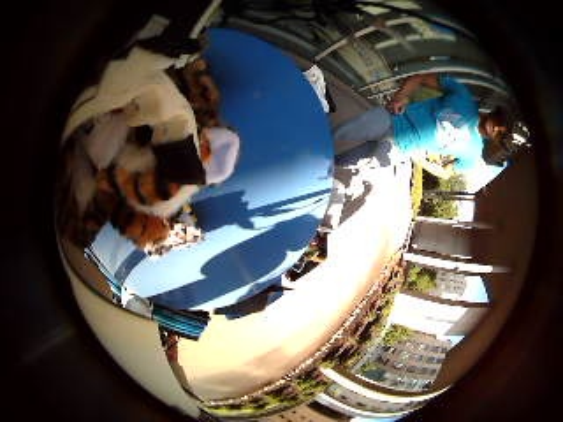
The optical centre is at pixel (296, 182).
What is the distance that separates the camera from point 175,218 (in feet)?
0.71

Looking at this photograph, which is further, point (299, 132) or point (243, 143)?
point (299, 132)

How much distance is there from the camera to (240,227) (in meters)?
0.38

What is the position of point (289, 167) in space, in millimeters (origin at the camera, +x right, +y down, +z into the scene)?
(-13, -96, 471)

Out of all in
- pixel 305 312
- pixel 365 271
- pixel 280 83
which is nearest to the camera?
pixel 280 83

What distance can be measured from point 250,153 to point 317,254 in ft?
4.07

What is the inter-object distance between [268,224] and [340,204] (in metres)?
0.68

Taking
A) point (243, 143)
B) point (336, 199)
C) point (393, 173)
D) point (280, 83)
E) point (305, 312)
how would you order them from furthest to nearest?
point (393, 173)
point (305, 312)
point (336, 199)
point (280, 83)
point (243, 143)

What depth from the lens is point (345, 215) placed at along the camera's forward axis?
6.917ft

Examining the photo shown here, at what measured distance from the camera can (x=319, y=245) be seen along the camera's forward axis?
4.409 feet

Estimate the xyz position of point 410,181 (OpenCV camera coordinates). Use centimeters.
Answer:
(618.9, -67.6, 544.5)

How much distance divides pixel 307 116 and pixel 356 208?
7.260ft

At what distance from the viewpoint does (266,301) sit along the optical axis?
738mm

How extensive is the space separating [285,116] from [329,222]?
774 millimetres

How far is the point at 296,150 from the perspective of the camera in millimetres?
485

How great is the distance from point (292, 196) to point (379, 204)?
339.9 cm

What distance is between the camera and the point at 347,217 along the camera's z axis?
2.15 m

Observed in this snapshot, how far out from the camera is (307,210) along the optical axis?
1.755 feet

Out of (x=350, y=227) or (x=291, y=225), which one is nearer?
(x=291, y=225)

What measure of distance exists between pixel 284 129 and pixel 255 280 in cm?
55.1

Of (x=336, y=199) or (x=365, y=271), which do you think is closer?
(x=336, y=199)

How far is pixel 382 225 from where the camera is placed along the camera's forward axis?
130.70 inches

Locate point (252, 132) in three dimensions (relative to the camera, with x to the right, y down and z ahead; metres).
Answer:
(-0.126, -0.193, 0.379)
